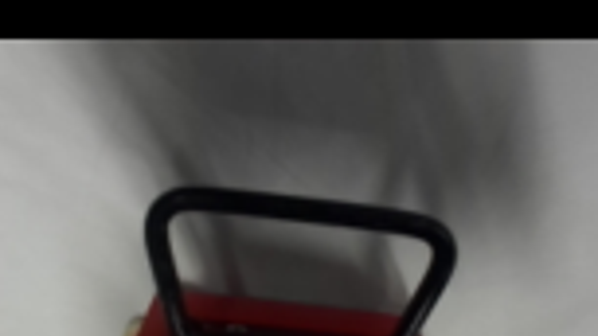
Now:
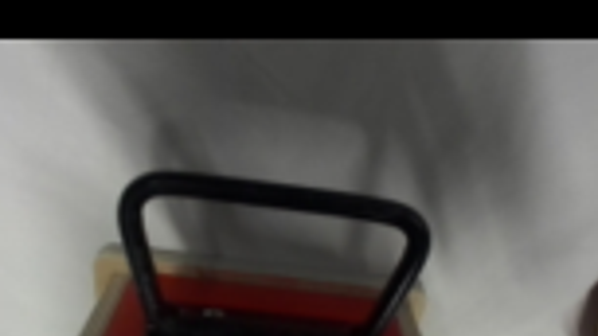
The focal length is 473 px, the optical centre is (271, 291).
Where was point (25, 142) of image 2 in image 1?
[65, 228]
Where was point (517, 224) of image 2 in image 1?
[519, 304]
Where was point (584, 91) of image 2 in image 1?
[578, 192]
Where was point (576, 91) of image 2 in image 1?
[571, 192]
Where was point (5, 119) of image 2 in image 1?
[48, 208]
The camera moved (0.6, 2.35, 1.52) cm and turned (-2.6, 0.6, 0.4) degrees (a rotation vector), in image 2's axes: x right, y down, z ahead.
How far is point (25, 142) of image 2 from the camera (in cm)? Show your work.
Match in image 1: (65, 228)
Lens distortion: small
With the camera's turn undone = (65, 228) rotated by (2.6, -0.6, -0.4) degrees = (57, 207)
Shift in y = 207 - 142 = 65 px
Pixels from centre = 207 - 291 = -84 px
Depth = (focal length · move down - pixels from centre · move ahead) / shift = (473 · 2.35 - (-84) · 1.52) / 65 = (1111.55 - (-127.68)) / 65 = 1239.23 / 65 = 19.1 cm
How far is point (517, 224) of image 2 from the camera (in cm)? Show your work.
Match in image 1: (519, 304)
Lens distortion: small
With the camera's turn undone = (519, 304) rotated by (2.6, -0.6, -0.4) degrees = (513, 281)
Shift in y = 281 - 224 = 57 px
Pixels from centre = 281 - 291 = -10 px
Depth = (focal length · move down - pixels from centre · move ahead) / shift = (473 · 2.35 - (-10) · 1.52) / 57 = (1111.55 - (-15.2)) / 57 = 1126.75 / 57 = 19.8 cm
